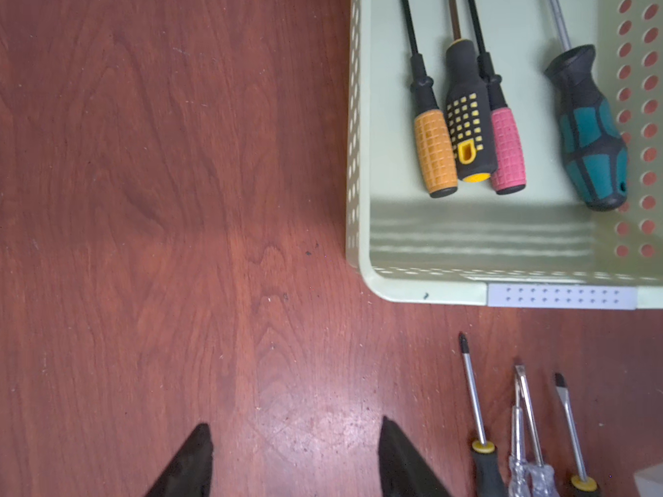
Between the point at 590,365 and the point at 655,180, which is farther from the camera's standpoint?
the point at 590,365

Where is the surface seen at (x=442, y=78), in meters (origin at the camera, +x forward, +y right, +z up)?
(0.261, 0.083, 0.121)

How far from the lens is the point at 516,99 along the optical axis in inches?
10.63

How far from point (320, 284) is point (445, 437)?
0.143 m

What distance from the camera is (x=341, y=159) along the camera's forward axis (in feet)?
0.822

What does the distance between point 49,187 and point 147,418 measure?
0.562 feet

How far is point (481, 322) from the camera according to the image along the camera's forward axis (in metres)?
0.265

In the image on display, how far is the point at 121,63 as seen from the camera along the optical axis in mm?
229

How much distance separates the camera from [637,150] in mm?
252

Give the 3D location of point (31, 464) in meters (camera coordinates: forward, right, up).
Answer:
(0.214, -0.213, -0.143)

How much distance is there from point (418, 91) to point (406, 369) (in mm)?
192

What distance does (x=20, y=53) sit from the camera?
0.218 meters

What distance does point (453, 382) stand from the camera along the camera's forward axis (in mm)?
261

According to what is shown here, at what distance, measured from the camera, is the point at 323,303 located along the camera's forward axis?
0.248 m

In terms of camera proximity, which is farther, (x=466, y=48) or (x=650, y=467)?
(x=650, y=467)

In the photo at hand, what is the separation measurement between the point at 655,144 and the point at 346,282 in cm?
22.1

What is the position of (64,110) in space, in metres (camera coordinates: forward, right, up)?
(0.222, -0.196, 0.094)

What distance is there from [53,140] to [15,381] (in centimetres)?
16.3

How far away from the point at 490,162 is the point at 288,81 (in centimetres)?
15.3

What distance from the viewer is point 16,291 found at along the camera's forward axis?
0.215 meters
